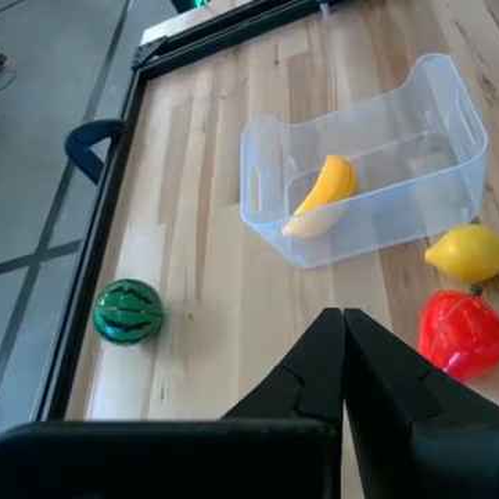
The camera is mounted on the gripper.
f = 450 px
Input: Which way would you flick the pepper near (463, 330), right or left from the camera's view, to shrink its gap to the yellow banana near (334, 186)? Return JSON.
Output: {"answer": "left"}
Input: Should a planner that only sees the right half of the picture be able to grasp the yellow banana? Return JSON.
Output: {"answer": "yes"}
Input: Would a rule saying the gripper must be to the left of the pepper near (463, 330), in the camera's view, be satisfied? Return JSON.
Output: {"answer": "yes"}
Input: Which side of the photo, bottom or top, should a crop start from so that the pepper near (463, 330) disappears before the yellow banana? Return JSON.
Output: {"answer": "bottom"}
